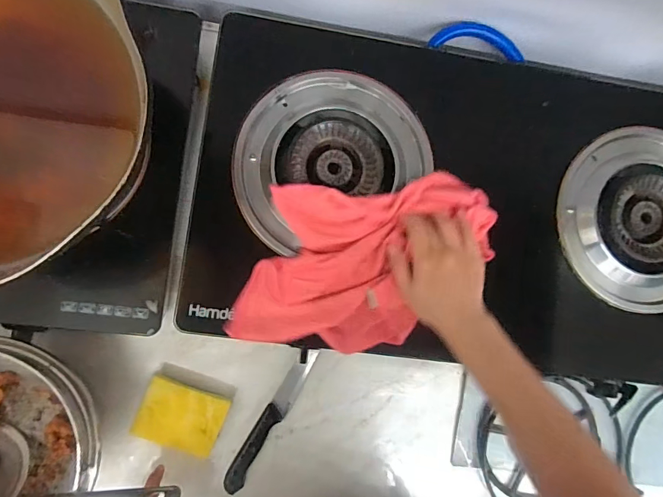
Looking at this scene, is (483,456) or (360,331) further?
(483,456)

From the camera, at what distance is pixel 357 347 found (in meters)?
0.461

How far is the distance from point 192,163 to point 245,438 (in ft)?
1.155

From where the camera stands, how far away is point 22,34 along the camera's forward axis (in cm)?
41.3

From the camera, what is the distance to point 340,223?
1.514 feet

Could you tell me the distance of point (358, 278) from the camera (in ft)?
1.511

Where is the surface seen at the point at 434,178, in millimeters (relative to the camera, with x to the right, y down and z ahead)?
(118, -80, 469)

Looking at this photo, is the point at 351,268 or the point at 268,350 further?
the point at 268,350

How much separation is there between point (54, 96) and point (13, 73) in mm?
38

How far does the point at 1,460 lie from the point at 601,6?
3.669 ft

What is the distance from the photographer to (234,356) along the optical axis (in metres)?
0.542

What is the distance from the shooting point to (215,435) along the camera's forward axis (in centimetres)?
50.3

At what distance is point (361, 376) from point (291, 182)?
0.275 meters

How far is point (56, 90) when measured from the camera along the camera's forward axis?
440 mm

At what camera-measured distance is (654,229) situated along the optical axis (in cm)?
51.0

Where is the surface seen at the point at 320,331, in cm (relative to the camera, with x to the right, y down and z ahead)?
(-1.2, 9.3, 45.9)

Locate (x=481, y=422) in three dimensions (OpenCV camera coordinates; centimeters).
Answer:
(20.0, 23.2, 54.7)

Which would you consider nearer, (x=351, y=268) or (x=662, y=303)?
(x=351, y=268)

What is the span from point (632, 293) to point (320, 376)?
0.423 meters

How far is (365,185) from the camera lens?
48.1 cm

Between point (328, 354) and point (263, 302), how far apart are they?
14.6 cm
